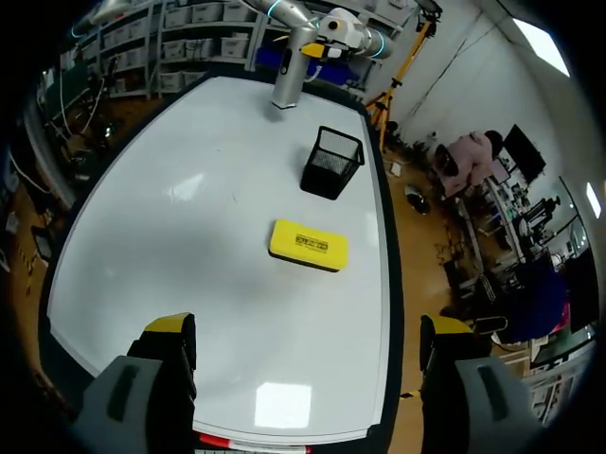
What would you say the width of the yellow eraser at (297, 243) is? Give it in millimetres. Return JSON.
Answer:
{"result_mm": 52}
